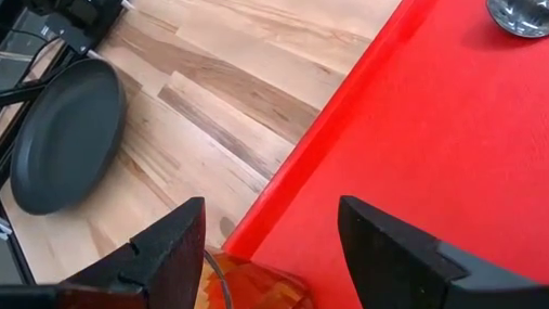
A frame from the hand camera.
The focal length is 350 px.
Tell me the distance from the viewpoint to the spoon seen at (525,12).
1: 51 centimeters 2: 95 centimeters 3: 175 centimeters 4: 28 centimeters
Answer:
4
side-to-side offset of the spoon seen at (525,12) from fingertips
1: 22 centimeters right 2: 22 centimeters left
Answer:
1
